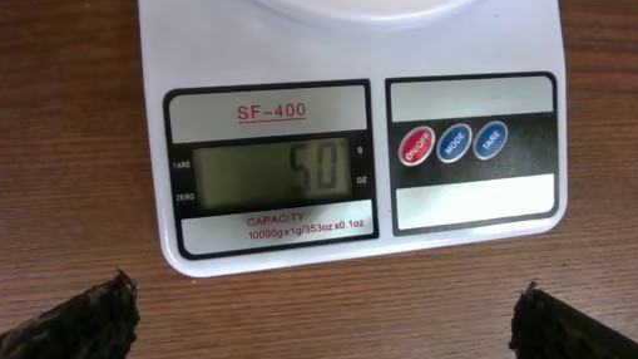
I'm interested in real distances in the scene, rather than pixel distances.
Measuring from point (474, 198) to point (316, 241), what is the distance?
61mm

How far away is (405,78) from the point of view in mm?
142

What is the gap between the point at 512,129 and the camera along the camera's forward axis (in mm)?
150

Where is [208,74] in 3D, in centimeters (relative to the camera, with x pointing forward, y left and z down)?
(13.2, 3.6, -3.4)

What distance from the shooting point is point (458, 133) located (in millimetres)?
146

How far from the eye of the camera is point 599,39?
0.584 ft

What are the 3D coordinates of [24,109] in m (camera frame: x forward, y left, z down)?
(0.145, 0.104, -0.025)

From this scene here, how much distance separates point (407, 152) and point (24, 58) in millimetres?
141

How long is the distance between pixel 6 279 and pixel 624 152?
9.97 inches

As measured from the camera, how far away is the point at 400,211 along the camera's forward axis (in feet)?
0.481

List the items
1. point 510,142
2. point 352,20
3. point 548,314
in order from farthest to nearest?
point 510,142
point 352,20
point 548,314

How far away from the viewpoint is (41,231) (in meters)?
0.145

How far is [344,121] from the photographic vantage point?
0.140 metres

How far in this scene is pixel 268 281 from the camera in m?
0.156

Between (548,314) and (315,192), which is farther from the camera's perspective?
(315,192)

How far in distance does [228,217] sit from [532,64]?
0.124 m

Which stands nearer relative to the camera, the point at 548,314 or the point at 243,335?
the point at 548,314
